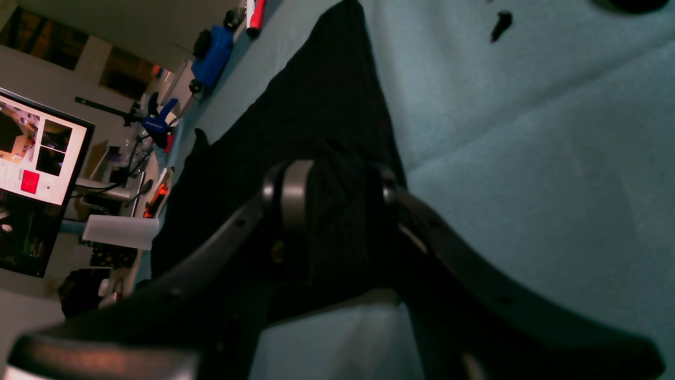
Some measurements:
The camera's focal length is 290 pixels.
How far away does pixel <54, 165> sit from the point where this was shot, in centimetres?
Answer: It's 84.1 cm away.
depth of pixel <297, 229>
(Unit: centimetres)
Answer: About 8.6 cm.
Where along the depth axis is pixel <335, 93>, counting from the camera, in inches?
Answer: Approximately 11.5 in.
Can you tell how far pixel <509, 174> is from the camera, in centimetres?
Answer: The depth is 16.5 cm.
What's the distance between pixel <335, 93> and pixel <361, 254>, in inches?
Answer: ~6.5 in
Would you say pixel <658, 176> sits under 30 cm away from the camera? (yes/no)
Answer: Yes.
